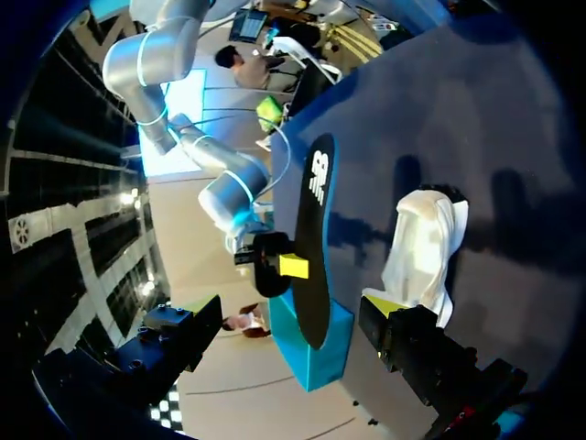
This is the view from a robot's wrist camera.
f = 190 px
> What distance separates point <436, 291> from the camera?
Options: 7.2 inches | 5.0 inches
7.2 inches
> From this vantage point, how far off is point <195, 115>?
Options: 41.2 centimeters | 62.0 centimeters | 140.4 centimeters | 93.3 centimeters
140.4 centimeters
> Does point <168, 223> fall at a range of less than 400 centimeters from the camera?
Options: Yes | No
Yes
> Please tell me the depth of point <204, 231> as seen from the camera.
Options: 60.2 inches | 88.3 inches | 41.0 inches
88.3 inches
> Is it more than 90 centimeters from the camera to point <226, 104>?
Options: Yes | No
Yes
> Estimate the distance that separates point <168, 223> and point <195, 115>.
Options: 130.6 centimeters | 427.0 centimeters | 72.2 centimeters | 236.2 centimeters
130.6 centimeters
